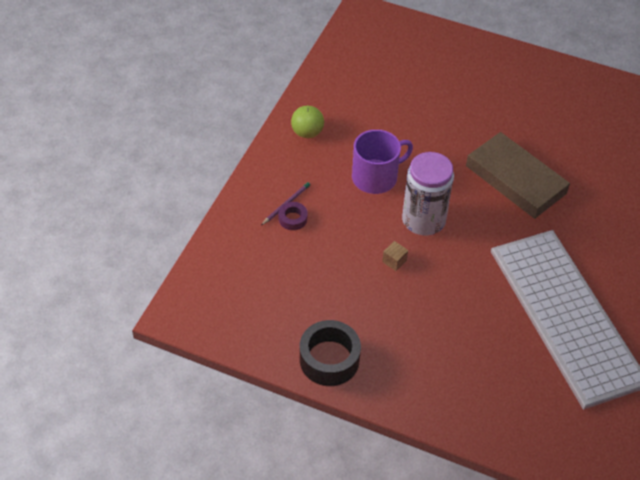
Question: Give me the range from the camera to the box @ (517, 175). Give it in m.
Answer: Around 2.13 m.

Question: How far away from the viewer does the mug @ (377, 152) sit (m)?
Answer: Around 2.17 m.

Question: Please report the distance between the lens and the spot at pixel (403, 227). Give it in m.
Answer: Around 2.09 m.

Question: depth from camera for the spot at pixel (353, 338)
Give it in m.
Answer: Around 1.88 m.

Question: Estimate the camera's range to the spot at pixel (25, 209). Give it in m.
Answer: Around 2.92 m.

